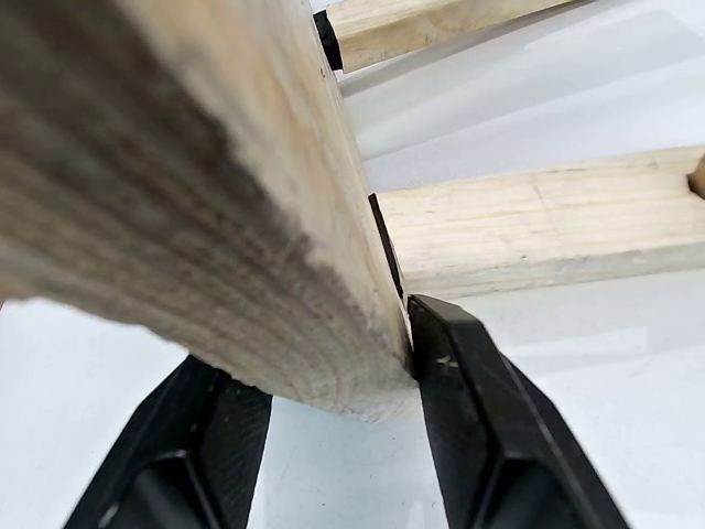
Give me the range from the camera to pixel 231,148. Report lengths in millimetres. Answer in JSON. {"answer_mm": 113}
